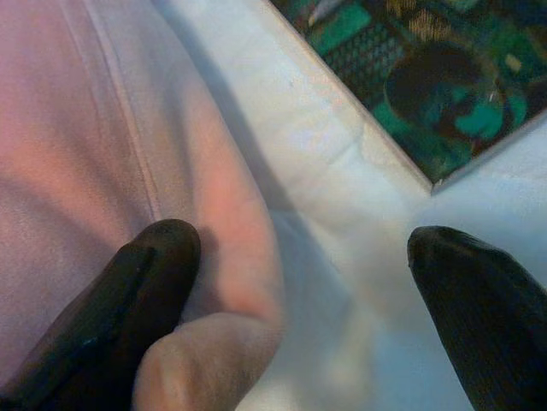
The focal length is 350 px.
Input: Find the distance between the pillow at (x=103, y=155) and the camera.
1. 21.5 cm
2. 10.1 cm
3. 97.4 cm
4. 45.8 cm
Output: 2
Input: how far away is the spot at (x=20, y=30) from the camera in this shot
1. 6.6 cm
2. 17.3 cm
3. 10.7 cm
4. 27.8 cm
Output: 3
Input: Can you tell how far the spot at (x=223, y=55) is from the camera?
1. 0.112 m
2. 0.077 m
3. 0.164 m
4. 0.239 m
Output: 3
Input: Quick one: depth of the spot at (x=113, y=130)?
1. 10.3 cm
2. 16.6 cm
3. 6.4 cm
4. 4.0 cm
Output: 1
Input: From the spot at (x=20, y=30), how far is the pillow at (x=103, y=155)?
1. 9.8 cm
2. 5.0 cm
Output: 2
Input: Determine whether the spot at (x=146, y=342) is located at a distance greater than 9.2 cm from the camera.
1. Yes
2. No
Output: 2
